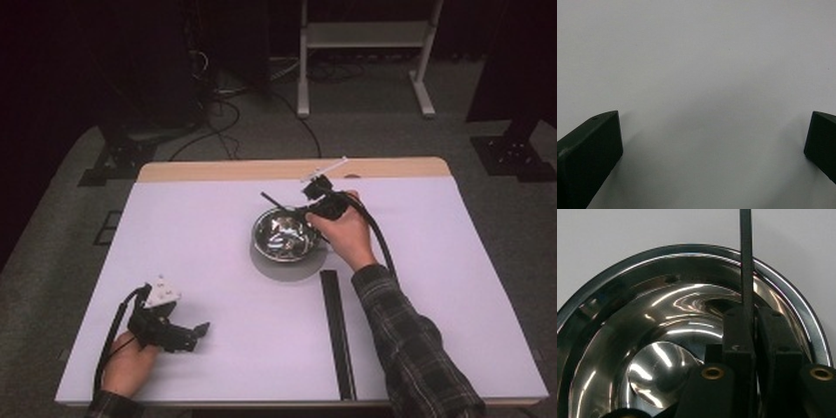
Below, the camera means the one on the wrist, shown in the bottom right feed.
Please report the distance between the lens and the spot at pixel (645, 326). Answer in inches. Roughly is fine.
6 in

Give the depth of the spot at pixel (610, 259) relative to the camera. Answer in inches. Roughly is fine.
9 in

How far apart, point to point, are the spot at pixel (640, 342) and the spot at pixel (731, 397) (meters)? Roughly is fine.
0.11 m

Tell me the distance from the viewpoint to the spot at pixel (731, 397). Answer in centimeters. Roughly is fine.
6 cm

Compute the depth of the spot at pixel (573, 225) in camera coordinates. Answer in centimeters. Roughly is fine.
25 cm

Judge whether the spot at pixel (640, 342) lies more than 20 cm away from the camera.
No

